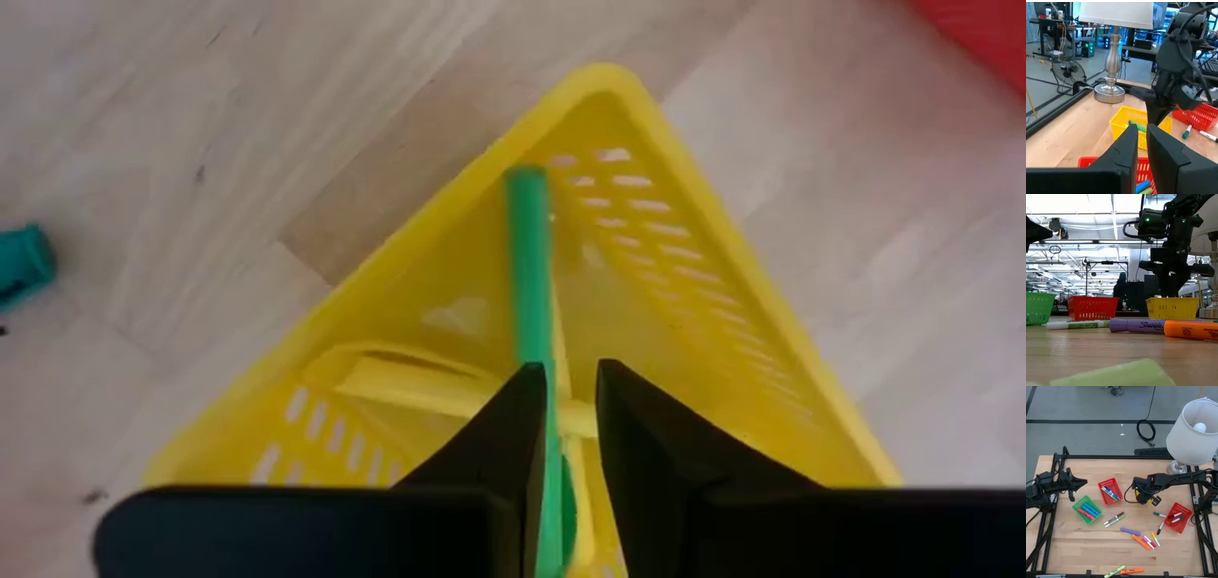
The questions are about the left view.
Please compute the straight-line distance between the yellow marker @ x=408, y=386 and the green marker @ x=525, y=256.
About 1.8 inches.
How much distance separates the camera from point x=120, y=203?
About 5.0 inches.
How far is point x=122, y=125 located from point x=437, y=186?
About 3.0 inches.
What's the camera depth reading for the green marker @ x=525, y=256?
About 5.0 inches.
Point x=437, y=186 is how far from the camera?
About 5.7 inches.
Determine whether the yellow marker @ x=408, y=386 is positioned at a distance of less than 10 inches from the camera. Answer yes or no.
Yes.
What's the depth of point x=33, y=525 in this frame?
About 5.5 inches.
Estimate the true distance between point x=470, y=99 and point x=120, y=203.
About 3.6 inches.
